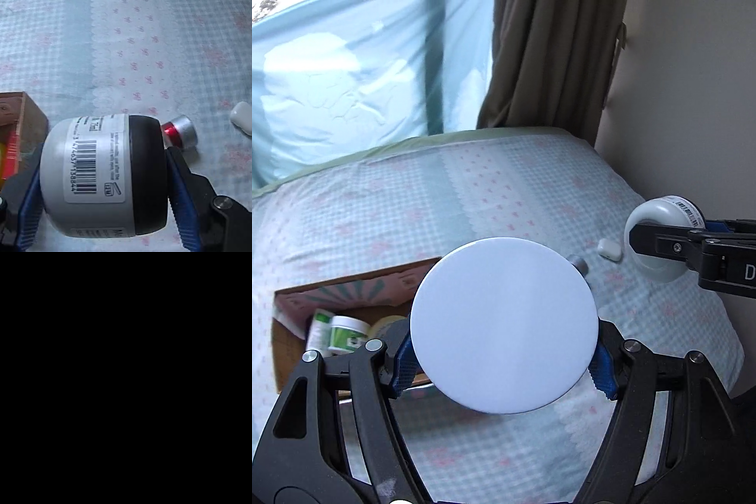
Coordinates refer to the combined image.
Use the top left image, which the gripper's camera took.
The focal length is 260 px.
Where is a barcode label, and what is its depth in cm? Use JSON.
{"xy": [101, 173], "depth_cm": 8.6}
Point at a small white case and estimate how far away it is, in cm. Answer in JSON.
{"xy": [246, 118], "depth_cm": 37.9}
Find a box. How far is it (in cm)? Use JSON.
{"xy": [32, 115], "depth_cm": 39.5}
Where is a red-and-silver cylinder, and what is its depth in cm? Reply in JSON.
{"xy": [179, 131], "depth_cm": 36.2}
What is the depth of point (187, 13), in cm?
52.6
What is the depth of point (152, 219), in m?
0.088
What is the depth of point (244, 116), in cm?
38.1
